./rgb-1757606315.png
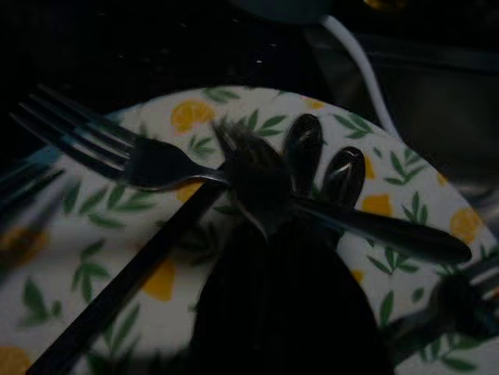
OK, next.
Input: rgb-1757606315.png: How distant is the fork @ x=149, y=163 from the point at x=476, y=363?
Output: 15.0 cm
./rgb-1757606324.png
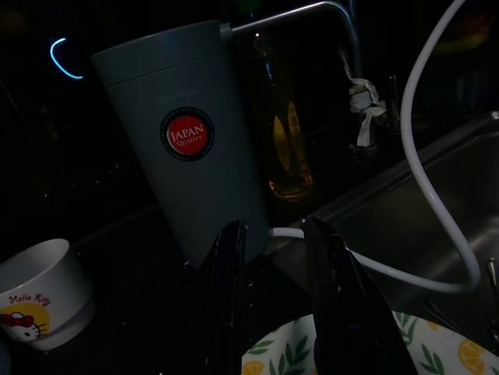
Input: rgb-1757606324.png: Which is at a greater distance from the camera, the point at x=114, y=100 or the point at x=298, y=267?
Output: the point at x=298, y=267
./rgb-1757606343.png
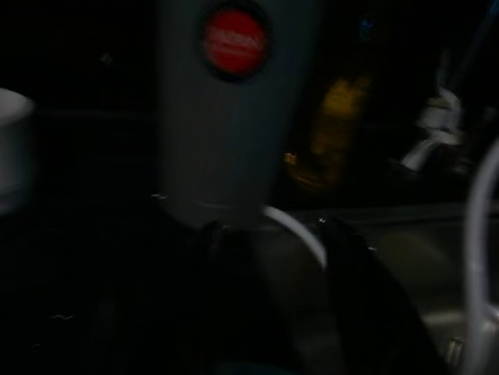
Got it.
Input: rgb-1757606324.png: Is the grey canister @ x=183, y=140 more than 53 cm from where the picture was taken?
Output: no
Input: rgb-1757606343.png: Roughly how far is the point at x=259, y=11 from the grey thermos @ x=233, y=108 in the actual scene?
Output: 5.8 cm
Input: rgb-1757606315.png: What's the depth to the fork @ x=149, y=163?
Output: 12.0 cm
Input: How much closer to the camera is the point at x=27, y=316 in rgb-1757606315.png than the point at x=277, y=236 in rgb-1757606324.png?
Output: 28.6 cm
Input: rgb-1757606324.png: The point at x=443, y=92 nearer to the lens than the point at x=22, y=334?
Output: no
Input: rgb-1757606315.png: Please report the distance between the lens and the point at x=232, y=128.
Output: 15.0 cm
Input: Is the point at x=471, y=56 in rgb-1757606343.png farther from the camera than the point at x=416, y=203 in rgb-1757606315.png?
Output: yes
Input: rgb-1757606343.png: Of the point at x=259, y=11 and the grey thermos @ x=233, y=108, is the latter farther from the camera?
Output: yes
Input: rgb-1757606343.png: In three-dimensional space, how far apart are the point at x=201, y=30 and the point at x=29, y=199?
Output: 21.2 cm
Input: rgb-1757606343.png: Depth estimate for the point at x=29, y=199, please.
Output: 27.2 cm
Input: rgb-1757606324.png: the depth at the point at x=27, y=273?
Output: 31.8 cm
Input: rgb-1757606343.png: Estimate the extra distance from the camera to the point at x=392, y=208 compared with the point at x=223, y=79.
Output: 19.1 cm
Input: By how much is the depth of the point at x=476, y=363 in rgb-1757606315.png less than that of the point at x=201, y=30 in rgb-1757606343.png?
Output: 5.2 cm
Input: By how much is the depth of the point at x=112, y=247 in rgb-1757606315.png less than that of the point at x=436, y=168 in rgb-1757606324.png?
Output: 38.4 cm
